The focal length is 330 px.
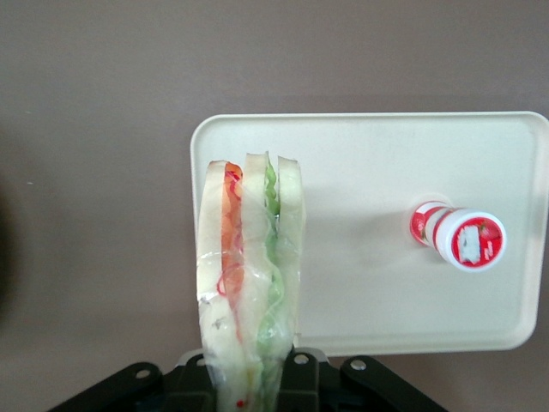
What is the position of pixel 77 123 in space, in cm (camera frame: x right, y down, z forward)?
(-20.2, -8.9, 33.5)

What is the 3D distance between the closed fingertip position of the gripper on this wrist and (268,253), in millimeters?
49

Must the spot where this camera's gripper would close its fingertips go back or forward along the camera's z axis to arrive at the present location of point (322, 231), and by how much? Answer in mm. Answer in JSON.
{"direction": "forward", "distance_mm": 193}

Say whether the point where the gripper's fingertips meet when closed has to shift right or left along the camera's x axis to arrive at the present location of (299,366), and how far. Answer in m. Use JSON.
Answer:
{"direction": "right", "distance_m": 0.020}

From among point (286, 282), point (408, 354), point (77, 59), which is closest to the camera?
point (286, 282)

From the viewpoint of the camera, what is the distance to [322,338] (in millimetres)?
376

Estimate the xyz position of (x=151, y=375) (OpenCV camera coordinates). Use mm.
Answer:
(-40, 52, 105)

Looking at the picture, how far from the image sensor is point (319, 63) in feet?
1.090

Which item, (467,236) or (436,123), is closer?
(467,236)

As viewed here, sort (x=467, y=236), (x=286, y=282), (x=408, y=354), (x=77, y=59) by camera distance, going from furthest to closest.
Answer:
(x=408, y=354), (x=77, y=59), (x=467, y=236), (x=286, y=282)

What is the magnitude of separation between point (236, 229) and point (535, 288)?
39.6cm

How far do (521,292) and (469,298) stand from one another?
59 mm

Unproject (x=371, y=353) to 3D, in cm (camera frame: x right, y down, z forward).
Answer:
(10.8, 16.3, 37.9)

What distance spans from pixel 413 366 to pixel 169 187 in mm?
342

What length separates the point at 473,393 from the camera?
39.3 centimetres

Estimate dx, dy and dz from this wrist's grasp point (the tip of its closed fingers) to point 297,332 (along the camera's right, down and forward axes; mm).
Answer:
(35, 84, 208)

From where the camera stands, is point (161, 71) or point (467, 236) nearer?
point (467, 236)

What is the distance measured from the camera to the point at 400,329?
377 millimetres

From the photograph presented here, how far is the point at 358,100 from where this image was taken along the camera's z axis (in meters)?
0.338

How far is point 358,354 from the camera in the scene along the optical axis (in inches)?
14.95

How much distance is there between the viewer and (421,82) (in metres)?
0.337

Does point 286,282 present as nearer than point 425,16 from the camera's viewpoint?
Yes

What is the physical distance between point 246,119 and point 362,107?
0.119 m

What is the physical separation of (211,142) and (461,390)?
1.325ft

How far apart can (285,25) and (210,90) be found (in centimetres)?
9.7

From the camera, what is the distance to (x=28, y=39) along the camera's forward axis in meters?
0.322

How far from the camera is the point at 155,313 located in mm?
369
